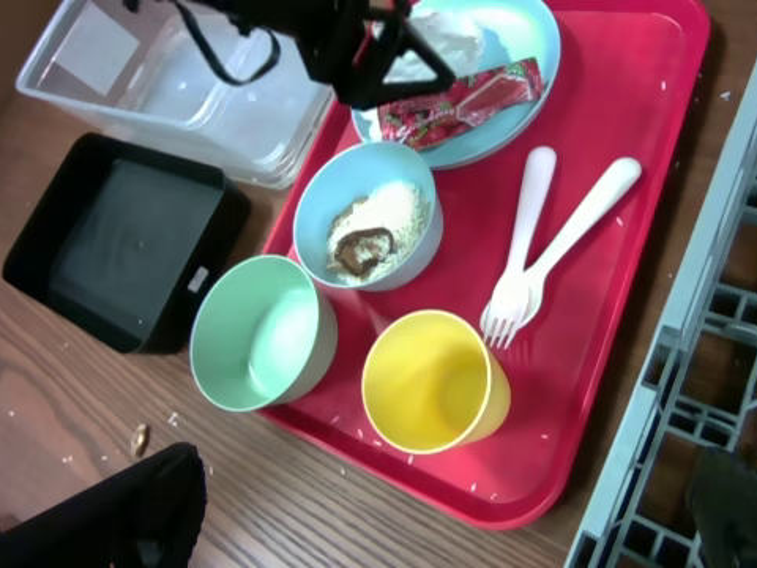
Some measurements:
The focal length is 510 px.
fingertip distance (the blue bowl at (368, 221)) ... 13 in
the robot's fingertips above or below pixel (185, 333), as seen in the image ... below
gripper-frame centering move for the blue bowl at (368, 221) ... 3 in to the left, then 2 in down
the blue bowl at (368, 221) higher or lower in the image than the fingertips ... higher
